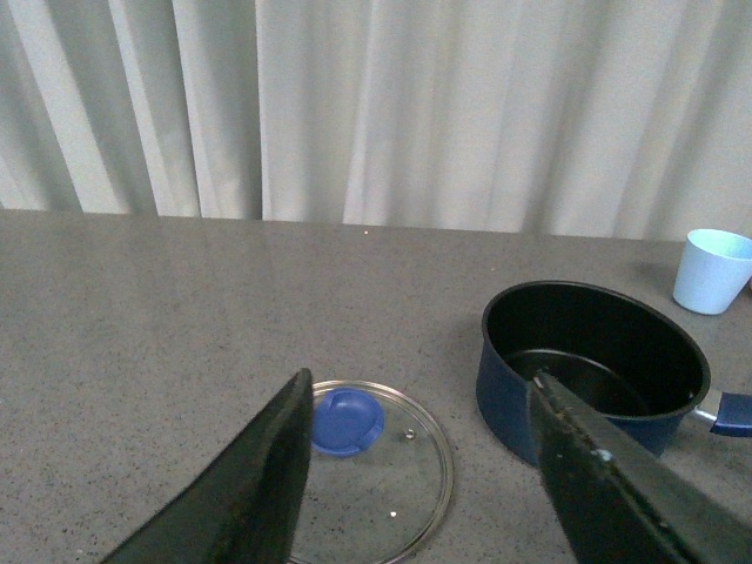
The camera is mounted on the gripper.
Q1. how far to strafe and how far to raise or lower to aim at the lid located at (380, 482)
A1. left 0.5 centimetres and down 22.8 centimetres

Q2. Forward distance along the gripper's axis, fingertips to the pot handle located at (726, 411)?
A2. 15.9 centimetres

Q3. Say the move that gets the fingers lined up with the pot handle located at (726, 411).
A3. right 23.6 centimetres and down 16.6 centimetres

Q4. Say the depth of the lid located at (380, 482).
A4. 34.7 centimetres

